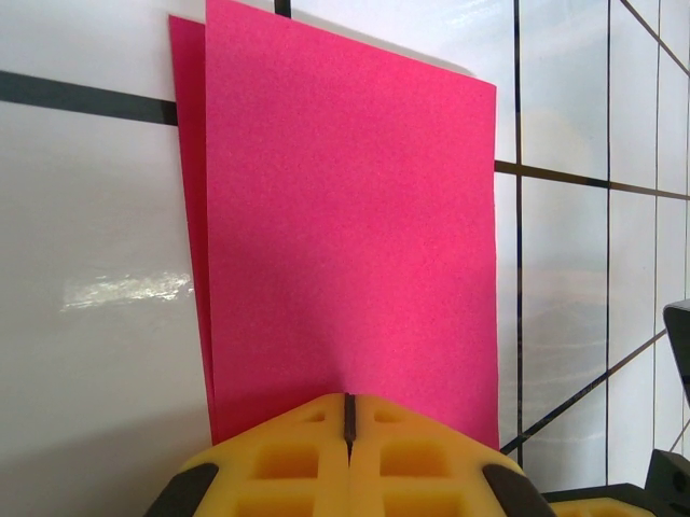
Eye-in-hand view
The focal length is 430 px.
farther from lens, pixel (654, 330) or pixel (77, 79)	Pixel (654, 330)
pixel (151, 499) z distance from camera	0.07 meters
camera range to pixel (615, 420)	0.24 meters
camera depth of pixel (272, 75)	0.08 meters
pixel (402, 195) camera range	0.11 meters
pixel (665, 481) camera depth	0.15 meters
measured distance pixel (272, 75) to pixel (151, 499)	0.08 meters
